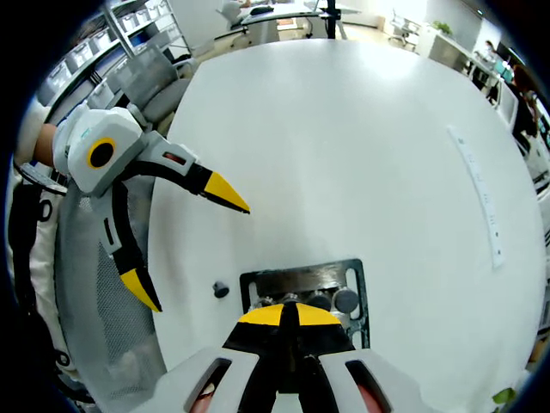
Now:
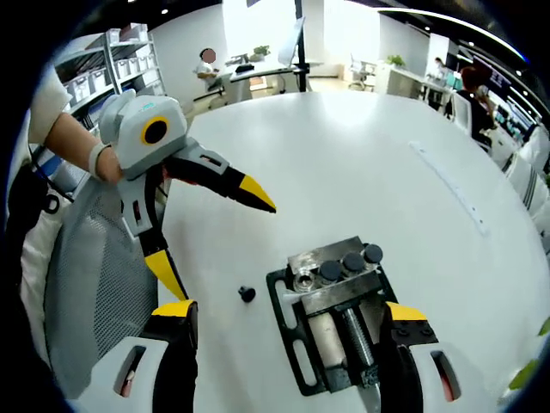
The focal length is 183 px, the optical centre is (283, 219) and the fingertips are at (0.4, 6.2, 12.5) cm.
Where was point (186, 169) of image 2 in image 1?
[151, 169]
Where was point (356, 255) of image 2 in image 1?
[325, 298]
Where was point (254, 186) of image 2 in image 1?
[223, 186]
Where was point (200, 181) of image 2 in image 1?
[169, 178]
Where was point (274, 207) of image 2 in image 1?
[247, 209]
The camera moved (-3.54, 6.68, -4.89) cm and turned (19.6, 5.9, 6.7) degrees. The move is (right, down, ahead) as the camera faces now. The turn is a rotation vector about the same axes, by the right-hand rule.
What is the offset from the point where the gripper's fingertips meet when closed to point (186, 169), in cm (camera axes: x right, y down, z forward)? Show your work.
In image 1: (151, 169)
Lens distortion: noticeable, but triangulation still works here
With the camera's turn undone = (151, 169) rotated by (-19.6, -5.9, -6.7) degrees = (121, 249)
Shift in y = 249 − 169 = 80 px
Pixels from centre = 249 − 219 = 30 px
Depth = (focal length × move down − pixels from centre × move ahead) / shift = (183 × 6.68 − 30 × (-4.89)) / 80 = (1222.44 − (-146.7)) / 80 = 1369.14 / 80 = 17.1 cm
Right of the camera ≈ -10.5 cm
Down from the camera ≈ -5.4 cm
From the fingertips = (right, down, depth) − fingertips = (-10.5, -5.4, 17.1) − (0.4, 6.2, 12.5) = (-10.9, -11.6, 4.6) cm
Between the fingers? no
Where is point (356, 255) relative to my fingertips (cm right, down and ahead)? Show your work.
In image 1: (325, 298)
Lens distortion: small
With the camera's turn undone = (325, 298) rotated by (-19.6, -5.9, -6.7) degrees = (328, 379)
Shift in y = 379 − 255 = 124 px
Pixels from centre = 379 − 219 = 160 px
Depth = (focal length × move down − pixels from centre × move ahead) / shift = (183 × 6.68 − 160 × (-4.89)) / 124 = (1222.44 − (-782.4)) / 124 = 2004.84 / 124 = 16.2 cm
Right of the camera ≈ 6.8 cm
Down from the camera ≈ 3.4 cm
From the fingertips = (right, down, depth) − fingertips = (6.8, 3.4, 16.2) − (0.4, 6.2, 12.5) = (6.4, -2.8, 3.7) cm
Between the fingers? no
